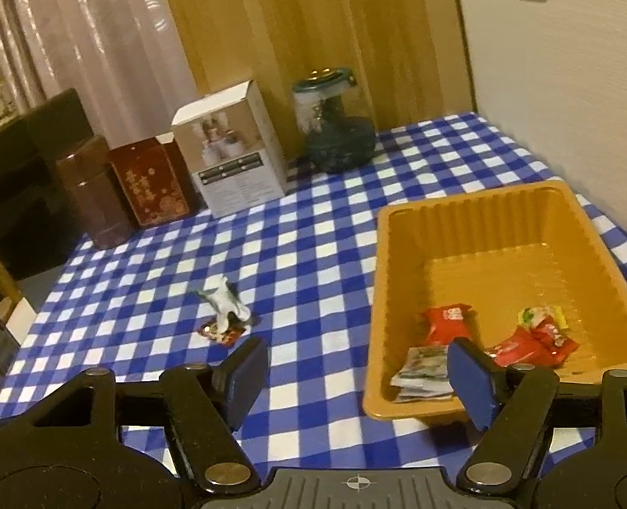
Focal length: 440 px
Quick one: depth of the point at x=259, y=124? -> About 68.2 centimeters.
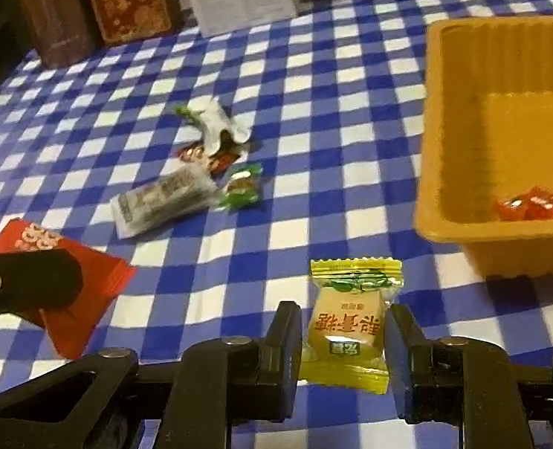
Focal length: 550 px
Quick one: depth of the point at x=284, y=379? -> About 9.6 centimeters.
